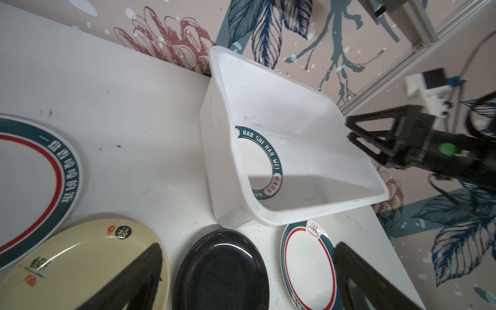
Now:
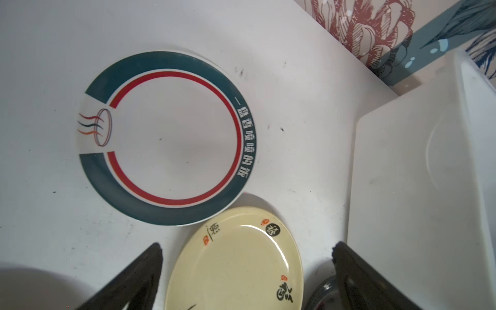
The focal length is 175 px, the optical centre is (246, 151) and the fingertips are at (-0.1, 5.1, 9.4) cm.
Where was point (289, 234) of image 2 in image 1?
[141, 226]
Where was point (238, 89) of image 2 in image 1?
[42, 128]
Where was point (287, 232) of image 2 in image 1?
[138, 226]
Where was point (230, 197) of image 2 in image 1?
[52, 226]
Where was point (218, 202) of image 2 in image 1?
[38, 236]
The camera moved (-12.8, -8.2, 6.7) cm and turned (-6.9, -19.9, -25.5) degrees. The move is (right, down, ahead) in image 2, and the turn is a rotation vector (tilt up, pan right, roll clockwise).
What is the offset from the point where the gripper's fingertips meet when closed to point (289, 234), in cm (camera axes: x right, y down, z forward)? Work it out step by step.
Match in image 1: (141, 226)
Lens distortion: small
With the camera's turn undone = (141, 226) rotated by (6.9, 19.9, 25.5) degrees = (199, 163)
Shift in x = 199 − 289 = -90 px
Pixels from centre = 199 − 246 = -47 px
Depth = (focal length × move right − pixels from centre × move ahead) ÷ shift = (175 × (-12.8) − (-47) × 6.7) ÷ (-90) = (-2240 − (-314.9)) ÷ (-90) = -1925.1 ÷ (-90) = 21.4 cm
Right of the camera ≈ 5.2 cm
Down from the camera ≈ 9.5 cm
From the fingertips = (right, down, depth) − fingertips = (5.2, 9.5, 21.4) − (-0.1, 5.1, 9.4) = (5.3, 4.4, 12.0) cm
Would closing now pinch that exact spot? no
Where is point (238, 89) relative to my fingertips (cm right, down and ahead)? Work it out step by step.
Match in image 1: (42, 128)
Lens distortion: small
With the camera's turn undone = (42, 128) rotated by (6.9, 19.9, 25.5) degrees = (166, 58)
Shift in x = 166 − 238 = -72 px
Pixels from centre = 166 − 246 = -80 px
Depth = (focal length × move right − pixels from centre × move ahead) ÷ shift = (175 × (-12.8) − (-80) × 6.7) ÷ (-72) = (-2240 − (-536)) ÷ (-72) = -1704 ÷ (-72) = 23.7 cm
Right of the camera ≈ -1.2 cm
Down from the camera ≈ -7.8 cm
From the fingertips = (right, down, depth) − fingertips = (-1.2, -7.8, 23.7) − (-0.1, 5.1, 9.4) = (-1.1, -12.9, 14.3) cm
Would closing now pinch that exact spot? no
